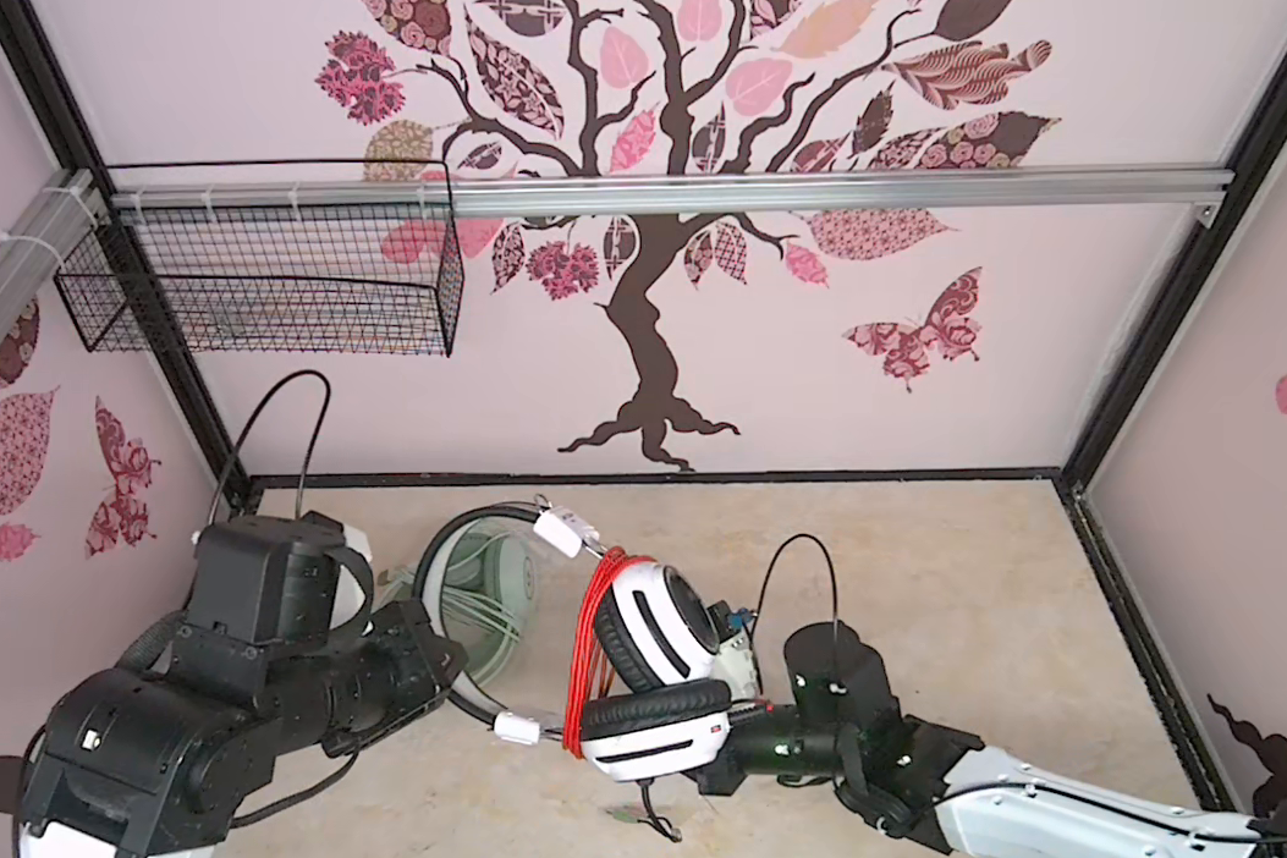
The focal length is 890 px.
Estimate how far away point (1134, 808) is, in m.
0.518
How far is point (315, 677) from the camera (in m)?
0.479
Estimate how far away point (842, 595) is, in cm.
111.3
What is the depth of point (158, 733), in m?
0.377
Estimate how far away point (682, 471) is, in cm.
126.0
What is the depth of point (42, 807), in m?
0.377
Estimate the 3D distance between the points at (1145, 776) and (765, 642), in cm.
43.1
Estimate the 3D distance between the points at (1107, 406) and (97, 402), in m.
1.219
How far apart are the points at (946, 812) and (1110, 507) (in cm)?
82.0
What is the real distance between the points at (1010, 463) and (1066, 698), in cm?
40.3
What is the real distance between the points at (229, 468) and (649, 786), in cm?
78.9
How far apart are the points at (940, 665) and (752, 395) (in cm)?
42.6
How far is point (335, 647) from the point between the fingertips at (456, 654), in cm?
13.5
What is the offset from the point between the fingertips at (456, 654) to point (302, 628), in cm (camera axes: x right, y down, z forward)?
-4.2, -3.3, -19.1
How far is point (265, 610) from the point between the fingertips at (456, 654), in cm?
22.3
